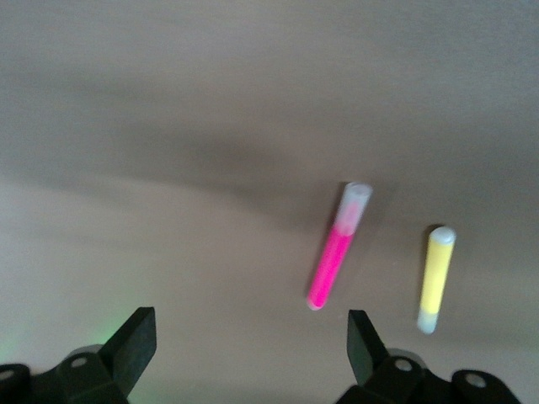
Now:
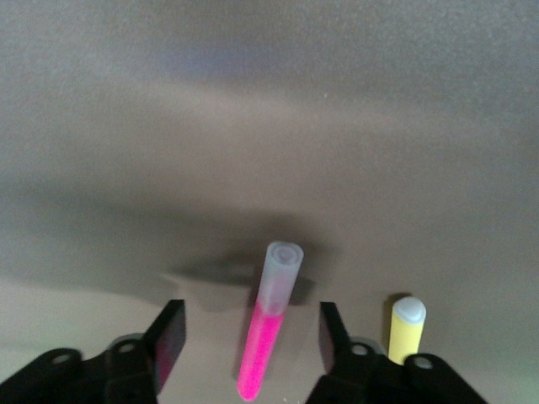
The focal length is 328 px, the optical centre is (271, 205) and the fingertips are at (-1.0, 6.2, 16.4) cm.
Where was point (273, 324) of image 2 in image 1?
[345, 241]
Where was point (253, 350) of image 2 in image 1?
[327, 263]
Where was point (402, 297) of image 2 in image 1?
[437, 227]
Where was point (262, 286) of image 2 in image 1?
[339, 213]
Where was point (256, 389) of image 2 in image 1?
[326, 296]
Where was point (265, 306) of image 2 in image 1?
[340, 228]
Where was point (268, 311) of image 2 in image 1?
[342, 232]
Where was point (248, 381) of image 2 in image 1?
[319, 289]
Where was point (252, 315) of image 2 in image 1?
[329, 235]
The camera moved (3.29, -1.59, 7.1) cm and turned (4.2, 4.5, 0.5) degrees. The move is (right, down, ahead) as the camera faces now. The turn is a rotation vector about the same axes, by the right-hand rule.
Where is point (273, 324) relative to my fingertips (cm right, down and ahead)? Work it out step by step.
Match in image 1: (345, 241)
Lens distortion: small
Corrected for the turn = (345, 241) rotated by (-4.2, -4.5, -0.5) degrees = (319, 264)
Parallax in y = 264 - 324 = -60 px
Pixels from centre = 264 - 205 = 59 px
Depth = (focal length * move down - pixels from centre * move ahead) / parallax = (328 * (-1.59) - 59 * 7.1) / (-60) = (-521.52 - 418.9) / (-60) = -940.42 / (-60) = 15.7 cm
Right of the camera = (x - centre x) * depth / focal length = (273 - 271) * 15.7 / 328 = 0.1 cm
Down from the camera = (y - centre y) * depth / focal length = (324 - 205) * 15.7 / 328 = 5.7 cm
From the fingertips = (right, down, depth) - fingertips = (0.1, 5.7, 15.7) - (-1.0, 6.2, 16.4) = (1.1, -0.5, -0.7) cm
Between the fingers? yes
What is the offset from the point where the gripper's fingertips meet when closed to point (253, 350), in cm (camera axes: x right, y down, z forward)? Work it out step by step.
Match in image 1: (327, 263)
Lens distortion: small
Corrected for the turn = (327, 263) rotated by (-4.2, -4.5, -0.5) degrees = (302, 287)
Parallax in y = 287 - 350 = -63 px
Pixels from centre = 287 - 205 = 82 px
Depth = (focal length * move down - pixels from centre * move ahead) / parallax = (328 * (-1.59) - 82 * 7.1) / (-63) = (-521.52 - 582.2) / (-63) = -1103.72 / (-63) = 17.5 cm
Right of the camera = (x - centre x) * depth / focal length = (253 - 271) * 17.5 / 328 = -1.0 cm
Down from the camera = (y - centre y) * depth / focal length = (350 - 205) * 17.5 / 328 = 7.7 cm
From the fingertips = (right, down, depth) - fingertips = (-1.0, 7.7, 17.5) - (-1.0, 6.2, 16.4) = (0.0, 1.5, 1.1) cm
Between the fingers? maybe
